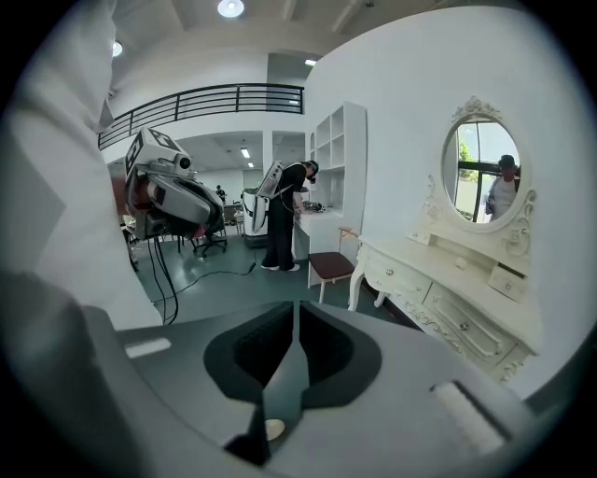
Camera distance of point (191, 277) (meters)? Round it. 1.6 metres
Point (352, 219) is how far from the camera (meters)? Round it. 1.4 metres
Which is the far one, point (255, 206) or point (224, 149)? Point (224, 149)
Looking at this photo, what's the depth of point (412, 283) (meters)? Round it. 0.5 metres
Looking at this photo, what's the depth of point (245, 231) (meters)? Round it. 2.4 metres
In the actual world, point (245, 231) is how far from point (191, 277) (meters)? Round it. 1.2 metres
